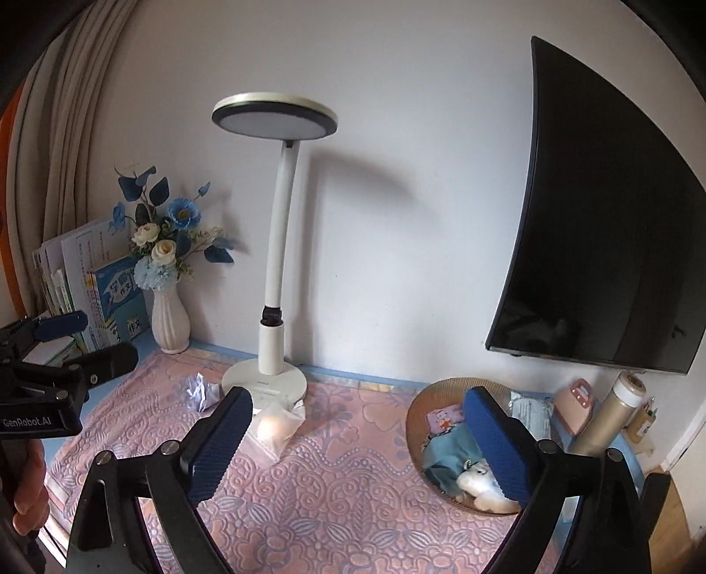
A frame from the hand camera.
distance from the surface at (259,247) to the blue fabric at (449,455)	46.2 cm.
the plastic bag at (276,426) observed depth	35.2 cm.
d_depth(the basket at (418,424), the blue fabric at (449,455))	7.0 cm.
range to the paper ball at (201,391)	37.3 cm.
nearer item, the surface at (259,247) vs the surface at (566,315)	The surface at (566,315).
